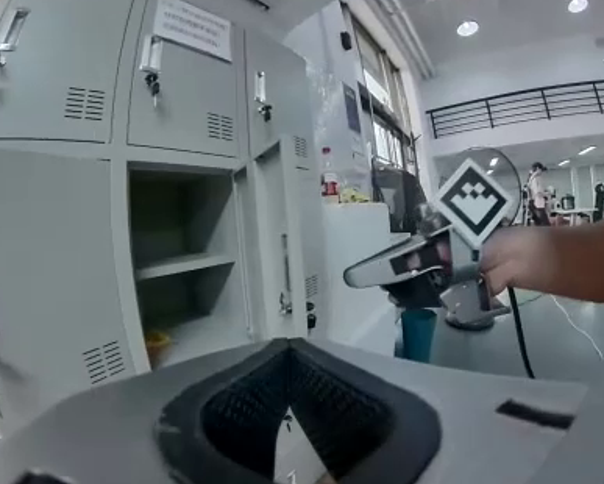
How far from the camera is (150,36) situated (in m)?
0.340

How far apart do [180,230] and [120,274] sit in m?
0.432

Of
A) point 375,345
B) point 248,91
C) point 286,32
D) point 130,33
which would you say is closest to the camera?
point 130,33

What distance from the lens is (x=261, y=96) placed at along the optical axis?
22.63 inches

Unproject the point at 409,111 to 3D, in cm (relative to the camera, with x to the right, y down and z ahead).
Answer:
(257.0, -300.0, 483.3)

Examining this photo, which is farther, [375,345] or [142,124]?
[375,345]

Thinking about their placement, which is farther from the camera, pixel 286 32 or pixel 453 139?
pixel 453 139

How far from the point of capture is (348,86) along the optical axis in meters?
1.946

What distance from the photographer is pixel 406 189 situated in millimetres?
2165

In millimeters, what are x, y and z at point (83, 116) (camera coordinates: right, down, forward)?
(-375, -213, 276)

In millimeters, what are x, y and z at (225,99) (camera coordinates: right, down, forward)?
(-185, -353, 502)

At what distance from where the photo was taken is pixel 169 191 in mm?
717

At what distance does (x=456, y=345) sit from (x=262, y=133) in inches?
70.74

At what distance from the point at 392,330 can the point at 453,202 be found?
110.8 centimetres

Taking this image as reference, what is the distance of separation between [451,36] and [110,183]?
22.682 ft

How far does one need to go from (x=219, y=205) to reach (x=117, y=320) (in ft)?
1.254

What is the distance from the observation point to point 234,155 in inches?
20.91

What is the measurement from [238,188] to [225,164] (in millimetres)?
67

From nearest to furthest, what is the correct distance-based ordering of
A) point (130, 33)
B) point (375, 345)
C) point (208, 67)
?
point (130, 33)
point (208, 67)
point (375, 345)

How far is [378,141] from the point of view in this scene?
3186mm

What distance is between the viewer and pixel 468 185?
20.6cm

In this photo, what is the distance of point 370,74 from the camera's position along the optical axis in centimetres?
336.2

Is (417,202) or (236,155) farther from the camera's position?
(417,202)
